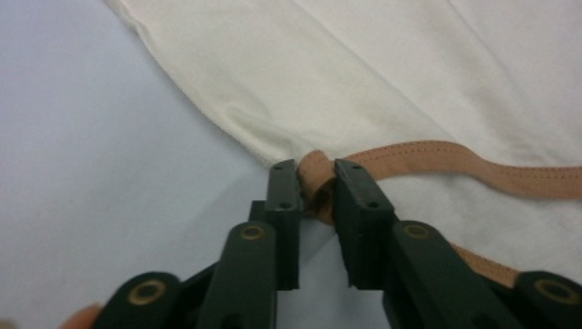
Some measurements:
- distance from camera to the brown leg binding @ [439, 158]: 0.106 metres
- direct distance the brown leg binding @ [439, 158]–the point at [55, 267]: 0.141 metres
- the point at [154, 196] camera depth: 0.112 metres
